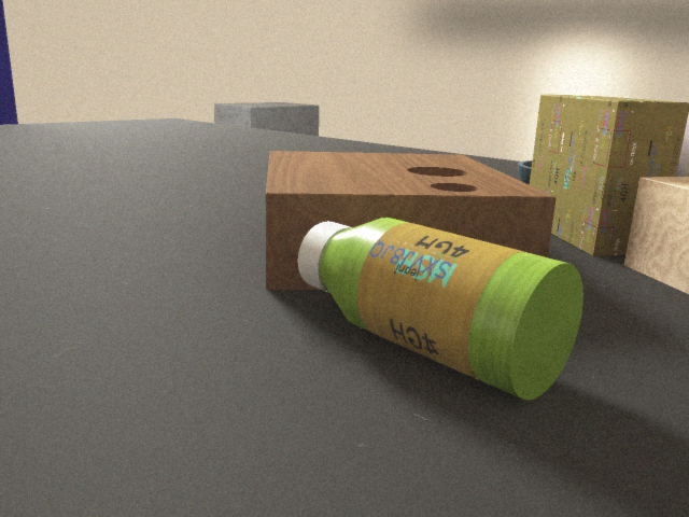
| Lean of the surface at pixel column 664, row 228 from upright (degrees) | 0 |
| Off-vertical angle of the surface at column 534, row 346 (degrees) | 0 |
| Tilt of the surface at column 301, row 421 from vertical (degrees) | 90 |
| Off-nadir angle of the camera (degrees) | 73 |
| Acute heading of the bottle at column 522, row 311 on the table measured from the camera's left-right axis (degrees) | 46 |
